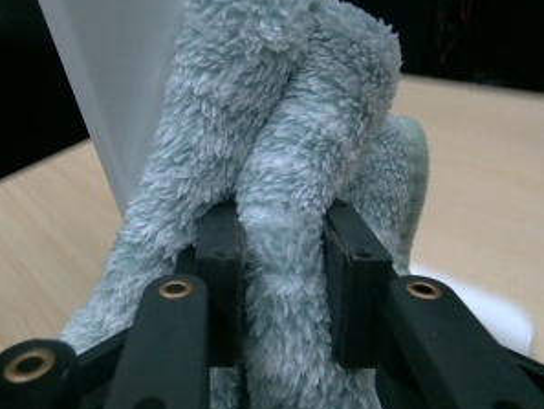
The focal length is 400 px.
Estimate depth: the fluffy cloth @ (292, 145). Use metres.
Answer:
About 0.089 m.
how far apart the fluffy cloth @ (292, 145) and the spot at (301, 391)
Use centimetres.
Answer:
5.0 cm
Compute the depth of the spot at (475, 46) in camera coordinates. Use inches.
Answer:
The camera is 78.0 in from the spot at (475, 46).
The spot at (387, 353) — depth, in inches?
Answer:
Close to 2.9 in.
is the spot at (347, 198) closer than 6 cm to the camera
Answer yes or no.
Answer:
No.
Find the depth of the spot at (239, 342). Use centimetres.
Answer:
I'd estimate 7.9 cm.
